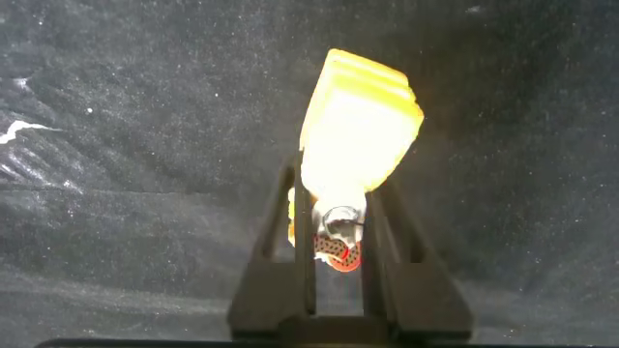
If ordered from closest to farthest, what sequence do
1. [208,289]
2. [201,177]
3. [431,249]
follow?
1. [431,249]
2. [201,177]
3. [208,289]

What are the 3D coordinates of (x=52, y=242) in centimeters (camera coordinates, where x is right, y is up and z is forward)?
(-14.0, -3.6, 17.1)

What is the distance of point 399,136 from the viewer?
87 millimetres

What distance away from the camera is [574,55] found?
0.325 feet

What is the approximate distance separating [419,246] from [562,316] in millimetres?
176

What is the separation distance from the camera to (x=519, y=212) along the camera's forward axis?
14.3cm

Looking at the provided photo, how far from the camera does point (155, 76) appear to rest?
0.357ft

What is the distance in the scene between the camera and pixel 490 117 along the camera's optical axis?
0.115 meters

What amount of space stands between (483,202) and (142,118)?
148 mm

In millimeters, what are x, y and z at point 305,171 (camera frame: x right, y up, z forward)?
(-1, 2, 98)

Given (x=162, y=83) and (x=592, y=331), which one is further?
(x=592, y=331)

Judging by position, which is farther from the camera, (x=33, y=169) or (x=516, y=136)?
(x=33, y=169)

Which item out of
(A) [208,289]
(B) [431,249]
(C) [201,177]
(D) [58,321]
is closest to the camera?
(B) [431,249]

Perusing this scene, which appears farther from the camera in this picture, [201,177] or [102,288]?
[102,288]

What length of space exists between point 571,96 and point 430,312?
0.309 ft

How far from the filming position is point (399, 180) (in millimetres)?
135

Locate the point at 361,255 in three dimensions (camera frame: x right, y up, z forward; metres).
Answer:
(0.017, -0.025, 0.101)

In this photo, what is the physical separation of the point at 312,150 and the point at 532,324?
8.03 inches

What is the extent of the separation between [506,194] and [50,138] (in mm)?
194

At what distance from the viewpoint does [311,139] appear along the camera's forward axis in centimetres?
9.2

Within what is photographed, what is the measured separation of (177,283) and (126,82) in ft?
0.422

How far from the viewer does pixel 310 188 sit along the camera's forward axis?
0.100 meters

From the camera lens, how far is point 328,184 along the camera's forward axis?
0.098 m
